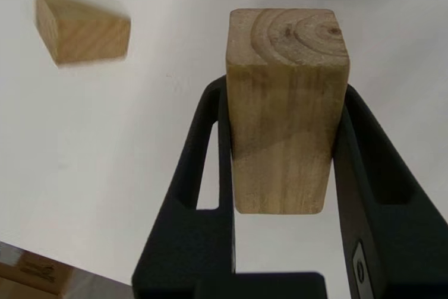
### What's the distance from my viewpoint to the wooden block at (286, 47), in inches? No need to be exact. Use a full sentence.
In this image, the depth of the wooden block at (286, 47) is roughly 4 in.

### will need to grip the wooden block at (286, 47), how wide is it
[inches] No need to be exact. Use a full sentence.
Width-wise, the wooden block at (286, 47) comes in at 1 in.

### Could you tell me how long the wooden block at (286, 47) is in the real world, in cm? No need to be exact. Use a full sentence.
Tip to tip, the wooden block at (286, 47) measures about 6 cm.

